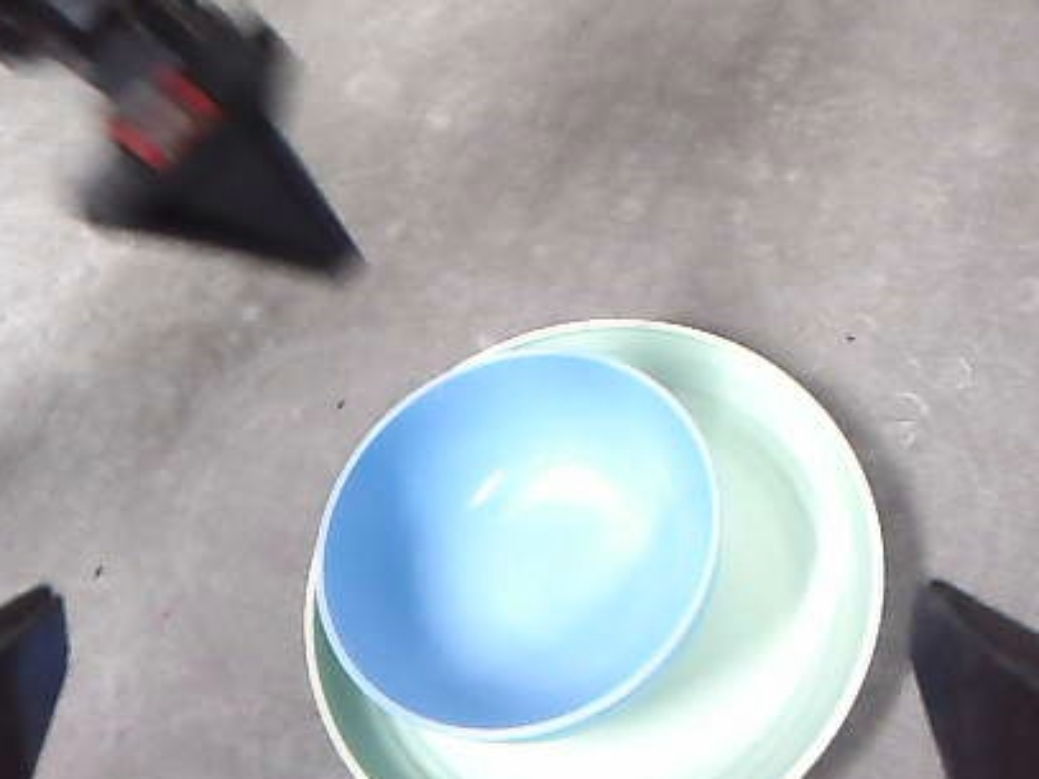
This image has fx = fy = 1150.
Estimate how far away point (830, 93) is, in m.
0.502
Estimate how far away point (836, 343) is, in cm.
43.3
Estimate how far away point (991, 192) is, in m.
0.447
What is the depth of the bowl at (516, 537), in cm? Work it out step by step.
Actual size ≈ 12.6 cm
Opposite edges: (516, 358), (516, 734)
Apparent size = 734 - 358 = 376 px
Depth = focal length * actual size / apparent size = 1150 * 12.6 / 376 = 38.5 cm
